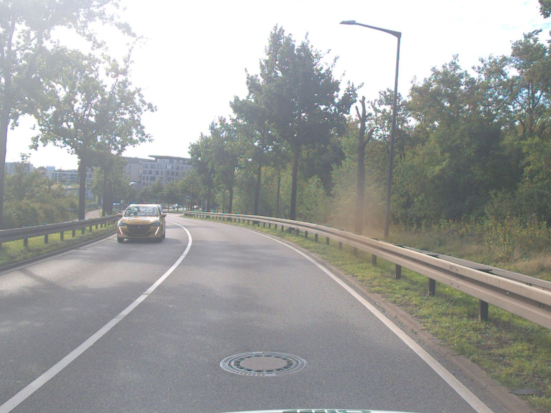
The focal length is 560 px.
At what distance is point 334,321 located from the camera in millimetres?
7333

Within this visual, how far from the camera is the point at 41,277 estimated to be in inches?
471

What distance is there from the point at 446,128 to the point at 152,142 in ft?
61.9

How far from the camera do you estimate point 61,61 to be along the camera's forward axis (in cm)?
1566

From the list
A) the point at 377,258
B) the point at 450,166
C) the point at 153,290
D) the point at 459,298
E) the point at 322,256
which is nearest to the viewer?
the point at 459,298

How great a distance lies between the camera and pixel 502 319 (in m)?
7.09

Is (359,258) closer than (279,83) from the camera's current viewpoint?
Yes

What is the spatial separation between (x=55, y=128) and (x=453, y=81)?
26409 mm

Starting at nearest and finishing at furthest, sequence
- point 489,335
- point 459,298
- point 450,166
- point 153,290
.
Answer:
point 489,335, point 459,298, point 153,290, point 450,166

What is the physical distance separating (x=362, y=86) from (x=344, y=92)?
116 centimetres

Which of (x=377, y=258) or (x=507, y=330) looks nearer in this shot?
(x=507, y=330)

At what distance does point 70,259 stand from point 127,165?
4808cm

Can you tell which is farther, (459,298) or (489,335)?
(459,298)

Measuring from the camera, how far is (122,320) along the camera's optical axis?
7526mm

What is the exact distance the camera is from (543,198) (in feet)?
89.5

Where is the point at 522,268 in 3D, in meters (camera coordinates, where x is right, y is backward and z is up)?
(6.02, -13.32, -1.44)

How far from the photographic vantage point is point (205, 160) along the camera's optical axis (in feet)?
177

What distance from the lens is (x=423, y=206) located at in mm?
35966

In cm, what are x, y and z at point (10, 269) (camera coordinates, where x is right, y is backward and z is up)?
(-610, -1311, -140)

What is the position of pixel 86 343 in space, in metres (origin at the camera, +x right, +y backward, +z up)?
(-2.11, -6.32, -1.46)

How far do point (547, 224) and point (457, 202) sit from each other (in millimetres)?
9874

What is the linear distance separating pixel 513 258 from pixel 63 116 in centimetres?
1935

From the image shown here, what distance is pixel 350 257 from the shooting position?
14.4 meters
